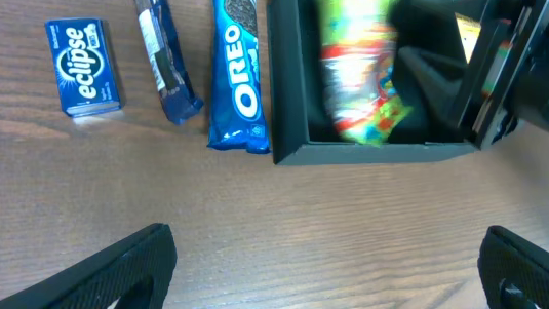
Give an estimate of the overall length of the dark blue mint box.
about 79 millimetres
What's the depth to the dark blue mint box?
about 264 millimetres
